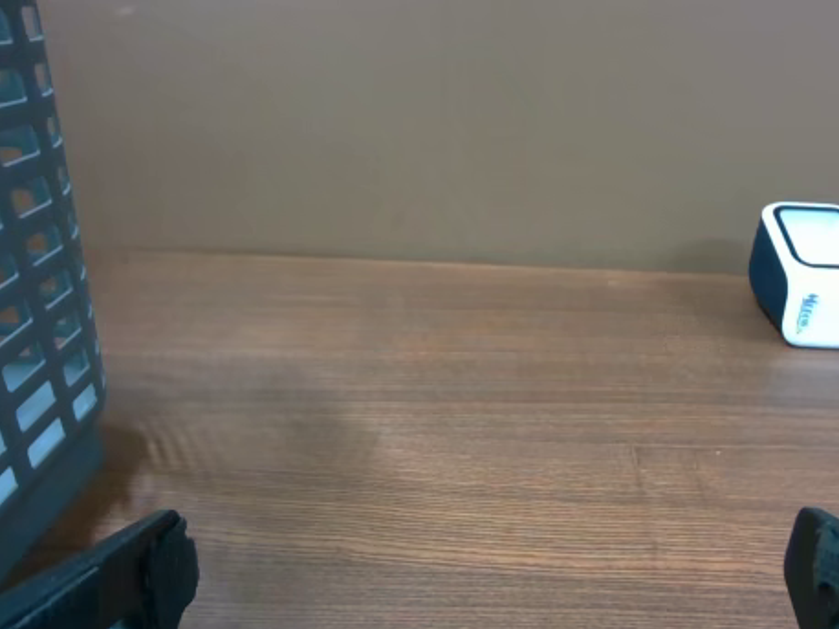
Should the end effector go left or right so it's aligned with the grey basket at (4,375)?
Left
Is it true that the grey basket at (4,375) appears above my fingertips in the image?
Yes
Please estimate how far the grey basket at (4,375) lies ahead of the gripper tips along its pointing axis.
15.4 cm
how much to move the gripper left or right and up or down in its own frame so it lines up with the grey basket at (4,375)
21.5 cm to the left and 5.9 cm down
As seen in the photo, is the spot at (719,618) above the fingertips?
No
